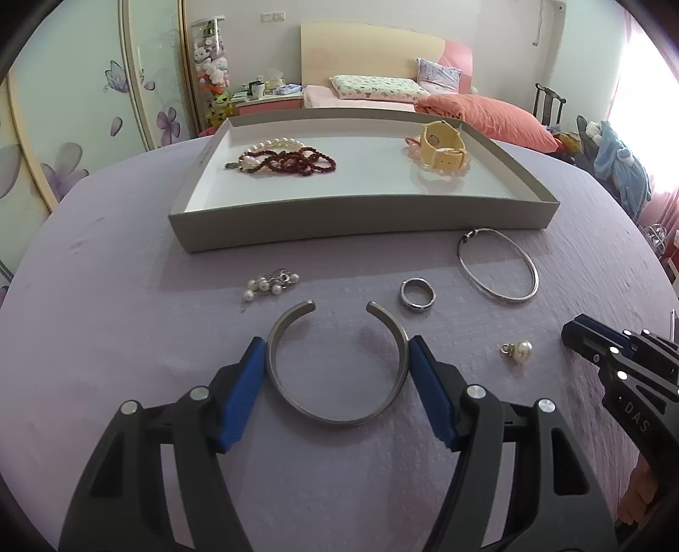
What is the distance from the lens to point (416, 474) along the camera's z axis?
8.9cm

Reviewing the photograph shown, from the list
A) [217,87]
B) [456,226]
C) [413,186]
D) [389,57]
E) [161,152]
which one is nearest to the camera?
[456,226]

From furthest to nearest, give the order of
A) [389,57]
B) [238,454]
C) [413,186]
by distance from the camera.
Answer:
[389,57]
[413,186]
[238,454]

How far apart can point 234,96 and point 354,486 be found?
204.2cm

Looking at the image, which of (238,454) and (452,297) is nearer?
(238,454)

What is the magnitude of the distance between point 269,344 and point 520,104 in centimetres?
328.5

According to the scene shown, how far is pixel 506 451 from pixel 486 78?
9.455ft

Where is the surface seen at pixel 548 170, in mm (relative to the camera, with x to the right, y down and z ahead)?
(370, -187, 318)

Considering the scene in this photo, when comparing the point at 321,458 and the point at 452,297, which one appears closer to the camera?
the point at 321,458

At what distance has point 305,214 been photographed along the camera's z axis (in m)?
0.154

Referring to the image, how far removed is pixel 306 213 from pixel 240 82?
211.2cm

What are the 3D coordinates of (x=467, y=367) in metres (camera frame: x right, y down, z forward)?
(0.068, 0.048, 0.121)

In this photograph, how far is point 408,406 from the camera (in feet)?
0.360

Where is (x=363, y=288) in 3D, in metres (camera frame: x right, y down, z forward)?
(0.014, 0.007, 0.151)

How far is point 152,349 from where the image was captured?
0.118 metres

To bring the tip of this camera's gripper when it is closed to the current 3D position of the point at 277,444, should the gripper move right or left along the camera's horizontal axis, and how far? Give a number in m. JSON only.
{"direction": "left", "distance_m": 0.027}

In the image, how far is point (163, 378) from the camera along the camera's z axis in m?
0.109

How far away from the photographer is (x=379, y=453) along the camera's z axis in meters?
0.096

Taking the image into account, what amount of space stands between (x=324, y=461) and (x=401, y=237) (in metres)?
0.148

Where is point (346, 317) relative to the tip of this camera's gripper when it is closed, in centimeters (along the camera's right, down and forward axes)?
(0.4, -1.3, 0.8)

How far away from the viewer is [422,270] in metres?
0.161

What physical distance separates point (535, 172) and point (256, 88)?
6.057ft

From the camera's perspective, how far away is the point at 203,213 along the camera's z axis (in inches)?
5.45

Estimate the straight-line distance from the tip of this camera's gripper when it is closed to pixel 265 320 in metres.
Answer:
0.041

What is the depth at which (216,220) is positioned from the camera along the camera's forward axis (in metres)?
0.145

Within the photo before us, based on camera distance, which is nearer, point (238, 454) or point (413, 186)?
point (238, 454)

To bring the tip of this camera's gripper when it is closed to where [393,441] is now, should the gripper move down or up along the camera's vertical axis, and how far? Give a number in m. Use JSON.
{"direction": "down", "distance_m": 0.039}
